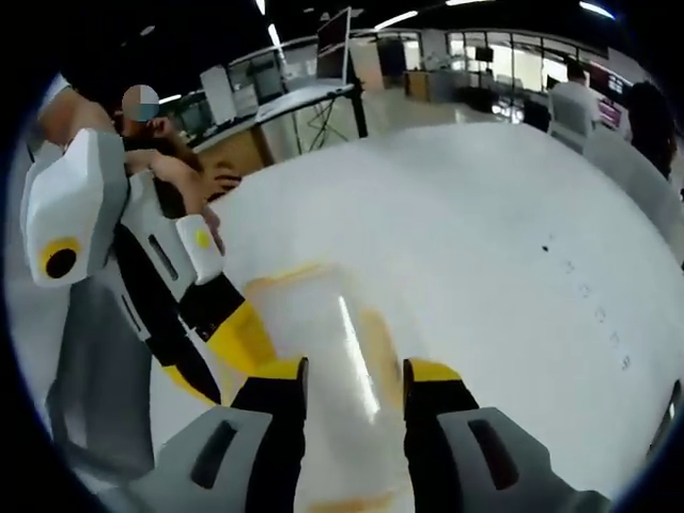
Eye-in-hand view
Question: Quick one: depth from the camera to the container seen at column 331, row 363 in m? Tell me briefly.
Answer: About 0.187 meters from the camera.

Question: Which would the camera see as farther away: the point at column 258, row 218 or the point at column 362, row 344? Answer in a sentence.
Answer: The farther one is the point at column 258, row 218.

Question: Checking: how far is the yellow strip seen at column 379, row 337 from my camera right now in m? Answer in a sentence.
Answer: It's about 0.197 meters away.

